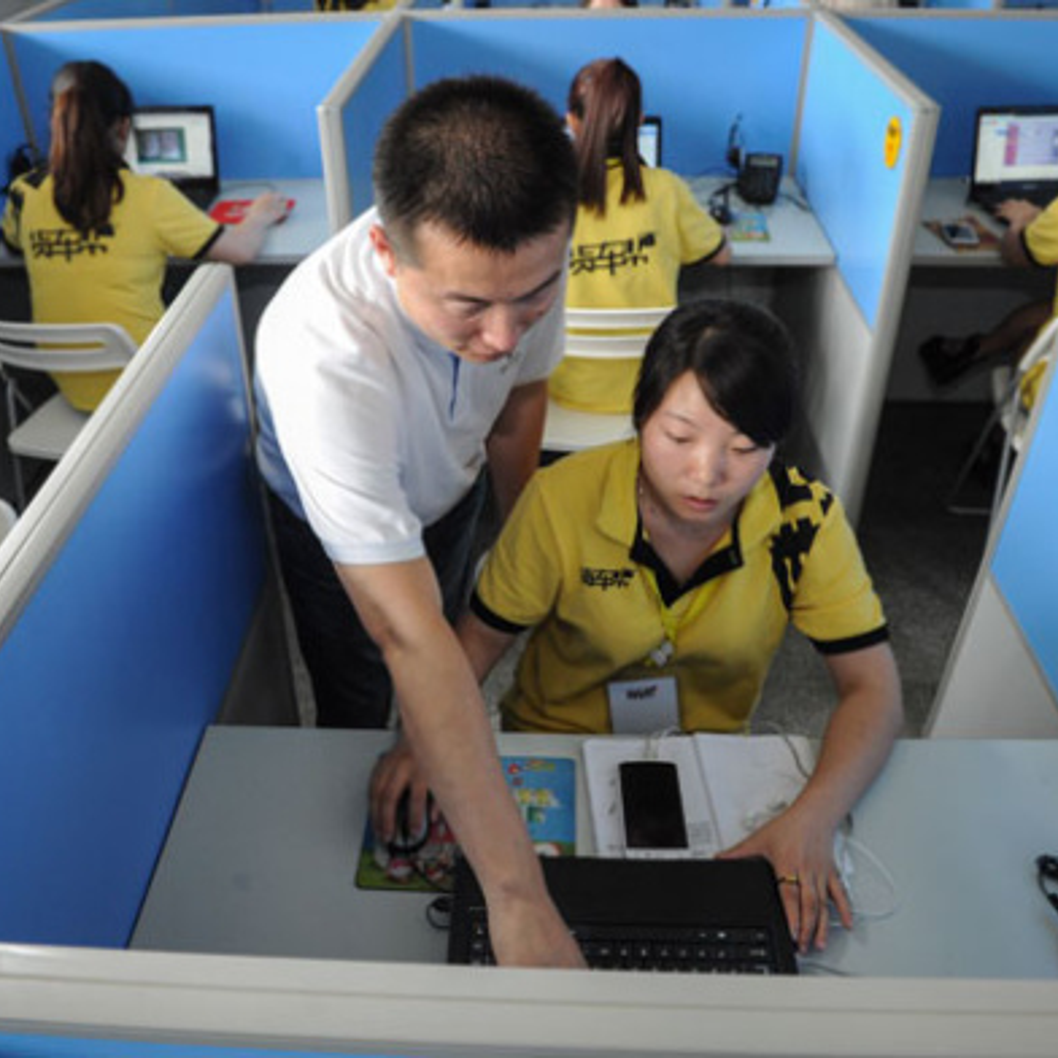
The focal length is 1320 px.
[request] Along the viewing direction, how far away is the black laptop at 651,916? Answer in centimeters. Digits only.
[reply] 139.7
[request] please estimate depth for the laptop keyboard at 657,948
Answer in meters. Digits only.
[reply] 1.375
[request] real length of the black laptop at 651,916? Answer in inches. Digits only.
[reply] 13.9
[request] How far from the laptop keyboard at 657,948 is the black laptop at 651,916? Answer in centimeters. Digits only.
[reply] 3.5
